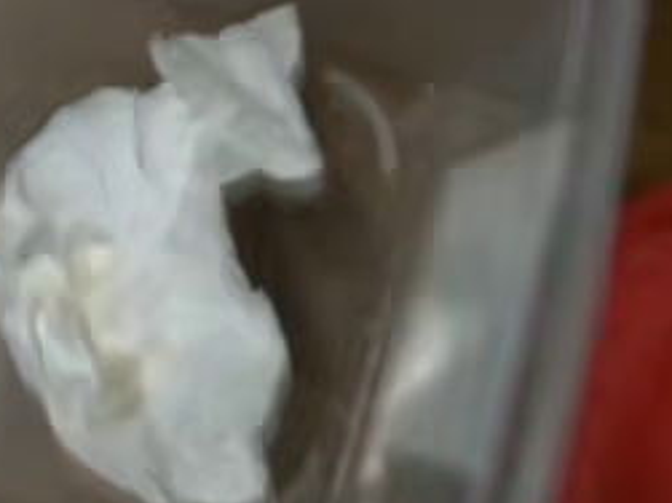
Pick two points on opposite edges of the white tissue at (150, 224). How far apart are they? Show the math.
True size: about 10.2 cm
Opposite edges: (111, 479), (179, 35)
Apparent size = sqrt((179 - 111)^2 + (479 - 35)^2) = 449 px
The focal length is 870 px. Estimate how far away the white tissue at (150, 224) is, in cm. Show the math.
Distance = focal length * true size / apparent size = 870 * 10.2 / 449 = 19.8 cm
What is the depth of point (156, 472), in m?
0.192
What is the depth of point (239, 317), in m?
0.191
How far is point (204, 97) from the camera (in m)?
0.194
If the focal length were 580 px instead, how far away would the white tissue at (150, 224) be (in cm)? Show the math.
Distance = focal length * true size / apparent size = 580 * 10.2 / 449 = 13.2 cm
